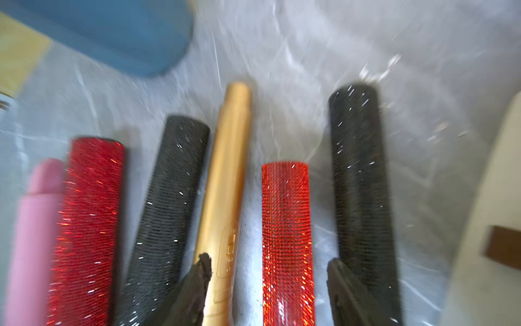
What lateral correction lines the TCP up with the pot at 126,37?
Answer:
left by 11.5 centimeters
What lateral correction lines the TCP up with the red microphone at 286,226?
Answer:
right by 1.5 centimeters
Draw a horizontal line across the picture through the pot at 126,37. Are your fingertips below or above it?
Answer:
below
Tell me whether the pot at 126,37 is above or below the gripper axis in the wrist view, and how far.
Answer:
up by 10.7 centimeters
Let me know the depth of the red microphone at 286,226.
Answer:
13.1 centimeters
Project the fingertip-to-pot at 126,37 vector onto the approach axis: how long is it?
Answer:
11.3 centimeters
